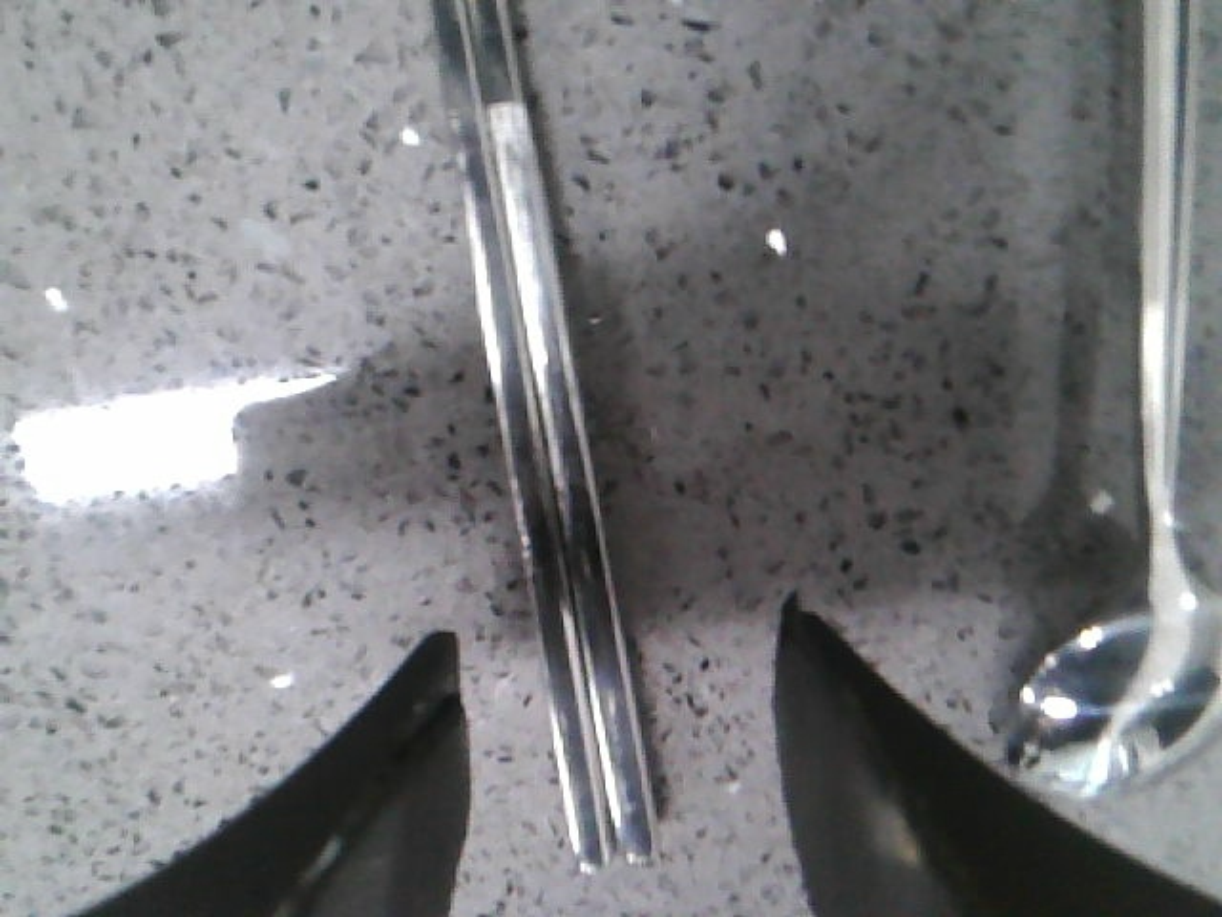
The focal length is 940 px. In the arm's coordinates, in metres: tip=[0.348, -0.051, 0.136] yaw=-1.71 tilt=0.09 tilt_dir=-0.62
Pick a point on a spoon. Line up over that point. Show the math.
Spoon: pixel (1114, 707)
Where the gripper would land: (619, 603)
Error right in the picture ≈ 0.080 m
Error up in the picture ≈ -0.024 m
Picture right, in the arm's axes = (cos(yaw), sin(yaw)) = (cos(-1.71), sin(-1.71)) = (-0.139, -0.990)
Picture up, in the arm's axes = (-sin(yaw), cos(yaw)) = (0.990, -0.139)
Move = error right * picture right + error up * picture up = 0.080 * (-0.139, -0.990) + (-0.024) * (0.990, -0.139) = (-0.035, -0.076) m
New position = tip + move = (0.348, -0.051) + (-0.035, -0.076) = (0.313, -0.127) m
Length of the move = sqrt((-0.035)^2 + (-0.076)^2) = 0.084 m
Lined up before the move (within 0.02 m)? 0.084 >= 0.02, so no
